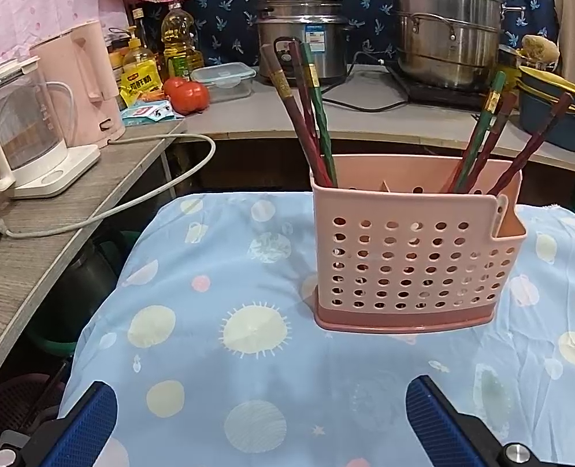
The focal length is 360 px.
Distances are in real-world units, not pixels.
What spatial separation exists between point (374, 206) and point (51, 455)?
227 millimetres

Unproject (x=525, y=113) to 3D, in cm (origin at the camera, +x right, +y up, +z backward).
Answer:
(55.4, 29.5, -66.1)

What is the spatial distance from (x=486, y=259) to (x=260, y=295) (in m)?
0.221

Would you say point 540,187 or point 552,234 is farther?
point 540,187

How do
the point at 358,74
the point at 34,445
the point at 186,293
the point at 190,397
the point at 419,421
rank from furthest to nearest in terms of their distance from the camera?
the point at 358,74
the point at 186,293
the point at 190,397
the point at 419,421
the point at 34,445

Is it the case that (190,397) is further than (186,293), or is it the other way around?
(186,293)

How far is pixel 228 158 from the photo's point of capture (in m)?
0.820

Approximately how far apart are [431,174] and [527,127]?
0.623 meters

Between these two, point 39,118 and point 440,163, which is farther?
point 39,118

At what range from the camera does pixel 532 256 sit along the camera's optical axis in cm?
36.5

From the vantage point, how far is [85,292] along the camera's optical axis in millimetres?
549

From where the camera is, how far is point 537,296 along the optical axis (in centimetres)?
32.9

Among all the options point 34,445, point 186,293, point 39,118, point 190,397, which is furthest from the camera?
point 39,118

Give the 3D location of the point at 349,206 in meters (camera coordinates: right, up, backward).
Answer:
(0.043, 0.019, -0.244)

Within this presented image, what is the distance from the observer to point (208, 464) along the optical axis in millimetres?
219

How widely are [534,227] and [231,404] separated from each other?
16.50 inches

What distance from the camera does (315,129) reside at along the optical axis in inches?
10.92

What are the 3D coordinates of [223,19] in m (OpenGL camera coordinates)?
(-0.201, 0.742, -1.052)

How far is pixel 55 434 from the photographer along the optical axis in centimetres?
6.4

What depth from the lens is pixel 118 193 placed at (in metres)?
0.457

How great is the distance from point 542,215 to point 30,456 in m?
0.613

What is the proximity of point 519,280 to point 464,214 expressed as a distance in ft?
0.638

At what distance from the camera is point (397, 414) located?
9.71 inches
